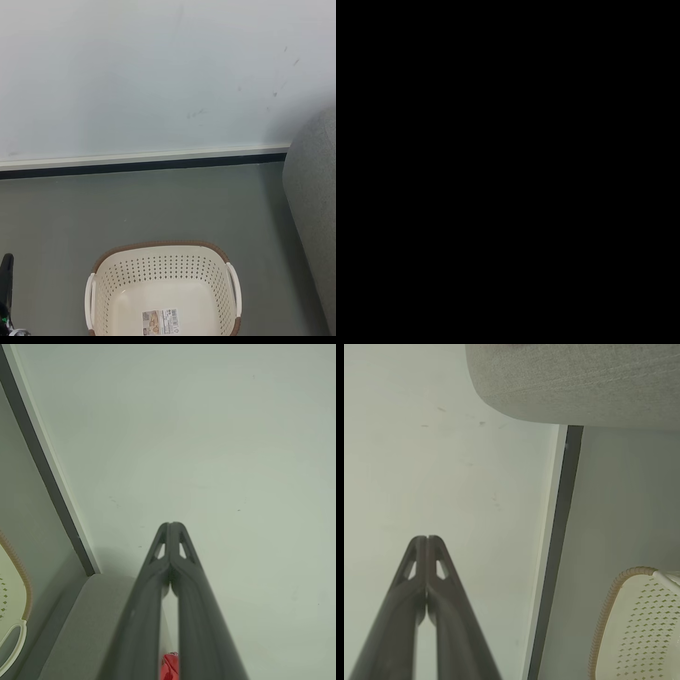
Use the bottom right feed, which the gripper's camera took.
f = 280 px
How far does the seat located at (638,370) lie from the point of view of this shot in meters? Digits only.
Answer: 0.190
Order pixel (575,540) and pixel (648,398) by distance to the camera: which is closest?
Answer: pixel (648,398)
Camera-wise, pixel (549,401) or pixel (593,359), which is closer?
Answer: pixel (593,359)
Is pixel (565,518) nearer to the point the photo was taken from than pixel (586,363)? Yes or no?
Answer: No
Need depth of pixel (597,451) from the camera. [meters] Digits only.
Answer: 0.689
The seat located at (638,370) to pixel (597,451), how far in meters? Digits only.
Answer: 0.514
